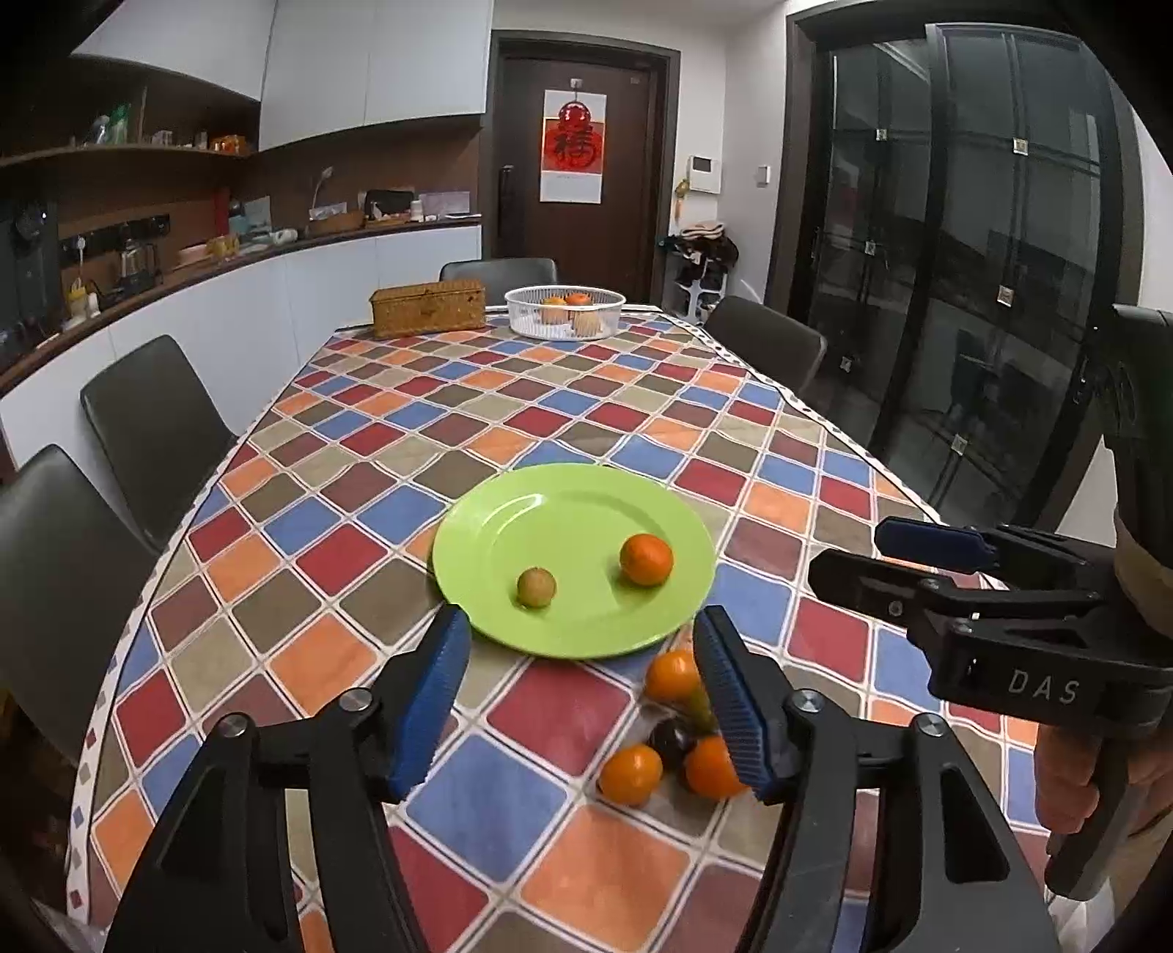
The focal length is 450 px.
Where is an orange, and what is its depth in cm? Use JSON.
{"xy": [645, 557], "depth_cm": 32.1}
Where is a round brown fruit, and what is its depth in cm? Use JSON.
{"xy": [535, 583], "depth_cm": 30.4}
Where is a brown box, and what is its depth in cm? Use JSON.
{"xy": [438, 306], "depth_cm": 88.0}
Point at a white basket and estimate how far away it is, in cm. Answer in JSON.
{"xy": [551, 322], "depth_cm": 84.8}
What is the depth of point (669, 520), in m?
0.388
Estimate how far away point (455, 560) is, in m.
0.332
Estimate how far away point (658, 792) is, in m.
0.210
